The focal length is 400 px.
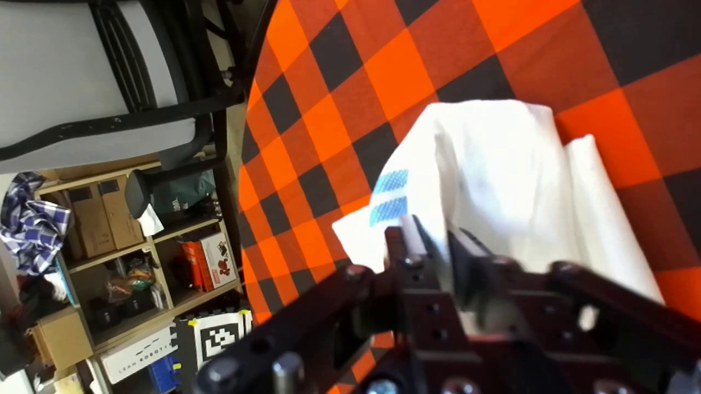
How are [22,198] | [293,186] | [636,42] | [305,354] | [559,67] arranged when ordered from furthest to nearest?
1. [22,198]
2. [293,186]
3. [559,67]
4. [636,42]
5. [305,354]

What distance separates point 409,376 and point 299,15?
289 millimetres

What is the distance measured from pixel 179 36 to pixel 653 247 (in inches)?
45.31

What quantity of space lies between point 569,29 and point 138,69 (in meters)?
1.070

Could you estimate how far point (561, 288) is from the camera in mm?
116

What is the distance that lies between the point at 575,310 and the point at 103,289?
2.032 m

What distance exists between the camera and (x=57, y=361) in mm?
1572

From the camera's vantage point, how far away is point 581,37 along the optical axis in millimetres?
177

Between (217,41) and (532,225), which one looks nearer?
(532,225)

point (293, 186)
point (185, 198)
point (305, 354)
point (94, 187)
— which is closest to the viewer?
point (305, 354)

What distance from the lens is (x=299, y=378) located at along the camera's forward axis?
0.278ft

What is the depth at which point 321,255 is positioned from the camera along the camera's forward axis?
1.255 ft

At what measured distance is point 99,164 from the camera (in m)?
1.628

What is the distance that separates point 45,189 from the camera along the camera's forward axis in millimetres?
1538

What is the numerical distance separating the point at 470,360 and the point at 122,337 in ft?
6.524

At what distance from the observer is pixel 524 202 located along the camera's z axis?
17.4 centimetres

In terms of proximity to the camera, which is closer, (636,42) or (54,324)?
(636,42)

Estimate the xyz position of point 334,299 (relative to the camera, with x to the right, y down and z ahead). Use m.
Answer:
(-0.004, 0.027, 0.107)

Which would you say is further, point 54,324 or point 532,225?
point 54,324

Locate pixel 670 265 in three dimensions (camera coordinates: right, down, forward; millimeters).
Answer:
(141, 30, 177)

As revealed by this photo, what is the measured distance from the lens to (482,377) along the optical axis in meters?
0.074

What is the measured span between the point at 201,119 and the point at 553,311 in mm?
1127

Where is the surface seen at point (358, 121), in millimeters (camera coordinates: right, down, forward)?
(7, -55, 294)
